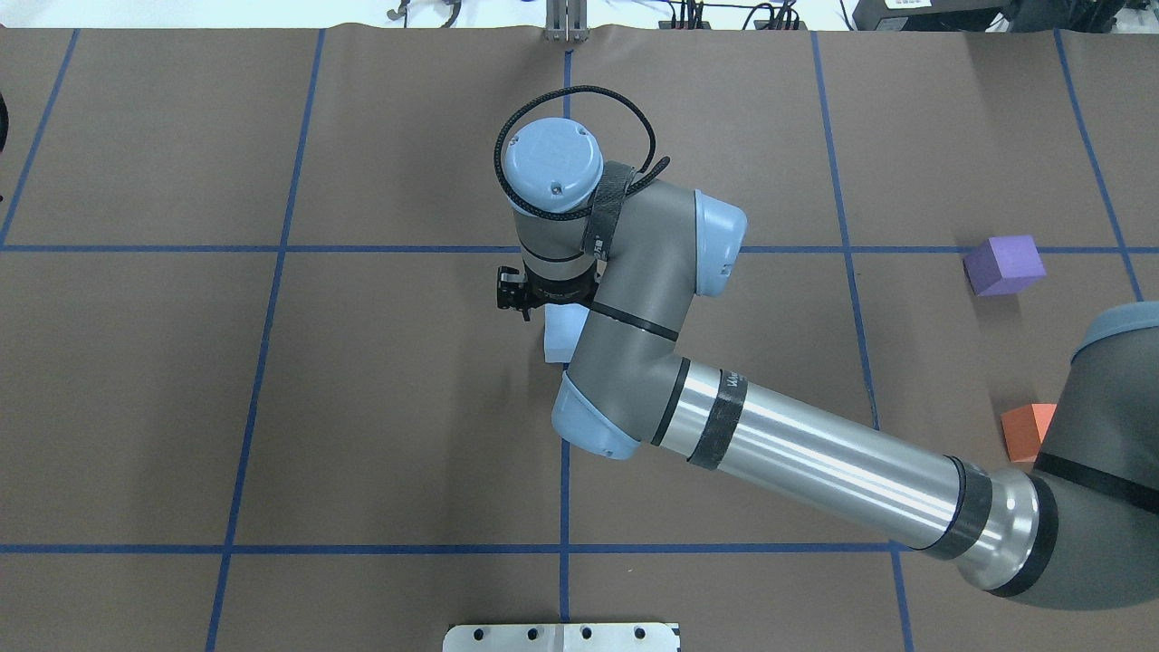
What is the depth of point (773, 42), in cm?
103.5
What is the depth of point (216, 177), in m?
0.935
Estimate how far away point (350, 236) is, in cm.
90.0
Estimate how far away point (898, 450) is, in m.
0.475
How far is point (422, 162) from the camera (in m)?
0.948
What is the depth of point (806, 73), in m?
1.021
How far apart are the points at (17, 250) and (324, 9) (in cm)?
65.4
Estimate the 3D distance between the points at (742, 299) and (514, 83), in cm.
49.1
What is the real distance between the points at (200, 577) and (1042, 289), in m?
1.151
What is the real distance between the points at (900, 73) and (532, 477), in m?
0.860
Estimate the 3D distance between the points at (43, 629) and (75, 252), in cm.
49.1
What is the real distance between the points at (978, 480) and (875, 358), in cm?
40.7
